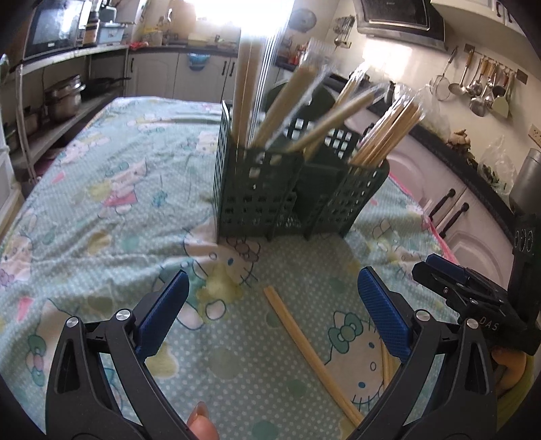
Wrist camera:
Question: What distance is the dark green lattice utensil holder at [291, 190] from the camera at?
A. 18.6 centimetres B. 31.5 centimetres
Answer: A.

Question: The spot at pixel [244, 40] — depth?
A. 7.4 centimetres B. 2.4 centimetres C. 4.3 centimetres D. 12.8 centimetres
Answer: A.

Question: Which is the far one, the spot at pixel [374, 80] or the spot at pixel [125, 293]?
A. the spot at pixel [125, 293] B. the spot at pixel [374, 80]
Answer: B.

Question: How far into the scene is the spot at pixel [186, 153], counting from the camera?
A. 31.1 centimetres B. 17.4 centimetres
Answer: A.

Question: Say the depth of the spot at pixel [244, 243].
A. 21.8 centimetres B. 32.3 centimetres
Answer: A.

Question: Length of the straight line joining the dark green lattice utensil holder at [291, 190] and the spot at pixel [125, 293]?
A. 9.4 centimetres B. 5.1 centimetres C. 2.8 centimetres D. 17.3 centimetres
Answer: D.

